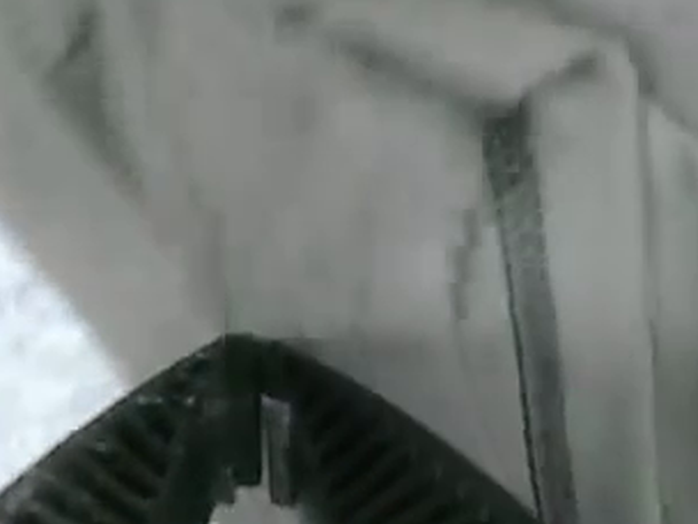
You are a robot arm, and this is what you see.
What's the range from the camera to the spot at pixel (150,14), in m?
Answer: approx. 0.123 meters
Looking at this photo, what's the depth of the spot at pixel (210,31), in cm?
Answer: approx. 12.4 centimeters
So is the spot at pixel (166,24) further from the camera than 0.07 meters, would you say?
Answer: yes
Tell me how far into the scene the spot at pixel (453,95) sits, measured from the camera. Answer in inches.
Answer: approx. 5.0 inches
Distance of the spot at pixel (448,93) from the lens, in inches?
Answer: approx. 5.0 inches
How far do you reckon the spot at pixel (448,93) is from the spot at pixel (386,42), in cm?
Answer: approx. 1.0 centimeters
